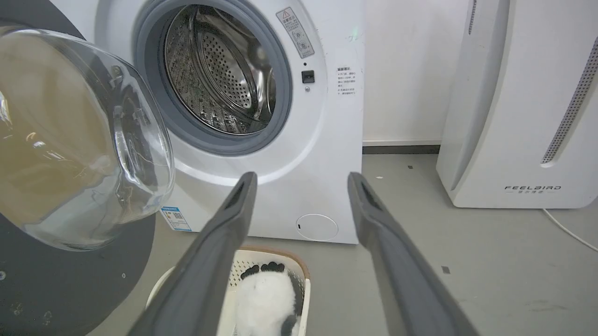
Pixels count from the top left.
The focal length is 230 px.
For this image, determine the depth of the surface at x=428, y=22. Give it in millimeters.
725
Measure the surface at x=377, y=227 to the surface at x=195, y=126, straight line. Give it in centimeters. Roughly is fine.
60
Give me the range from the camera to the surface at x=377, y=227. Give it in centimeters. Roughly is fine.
8
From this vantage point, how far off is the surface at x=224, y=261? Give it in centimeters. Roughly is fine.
7
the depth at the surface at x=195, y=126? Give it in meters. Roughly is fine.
0.59
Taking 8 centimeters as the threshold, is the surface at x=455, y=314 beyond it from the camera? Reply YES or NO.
NO
